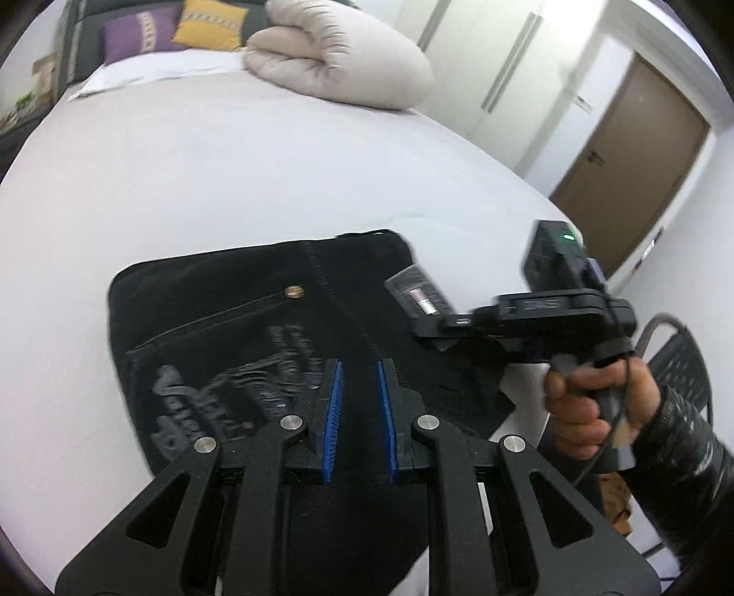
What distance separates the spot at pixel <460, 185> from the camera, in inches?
26.3
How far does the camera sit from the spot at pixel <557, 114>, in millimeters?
1635
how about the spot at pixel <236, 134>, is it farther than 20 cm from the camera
yes
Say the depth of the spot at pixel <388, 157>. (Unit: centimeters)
63.3
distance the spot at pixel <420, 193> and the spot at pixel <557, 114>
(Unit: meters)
2.387
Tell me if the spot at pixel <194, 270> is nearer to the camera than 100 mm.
no
